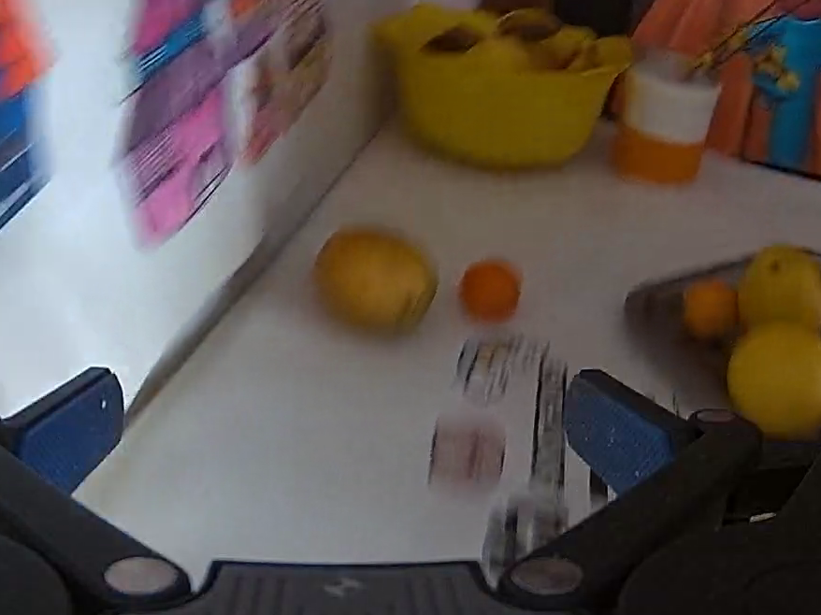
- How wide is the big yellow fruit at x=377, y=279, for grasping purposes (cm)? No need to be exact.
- About 6 centimetres.
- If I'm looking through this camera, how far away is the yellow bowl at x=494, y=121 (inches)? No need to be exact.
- 20 inches or so.
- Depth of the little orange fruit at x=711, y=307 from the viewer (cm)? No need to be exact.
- It's 34 centimetres away.
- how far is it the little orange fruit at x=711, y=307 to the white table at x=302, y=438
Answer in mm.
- About 234 millimetres, straight-line.
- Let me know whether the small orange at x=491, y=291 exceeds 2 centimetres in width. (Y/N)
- Y
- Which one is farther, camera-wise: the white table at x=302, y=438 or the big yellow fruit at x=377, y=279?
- The big yellow fruit lies farther out.
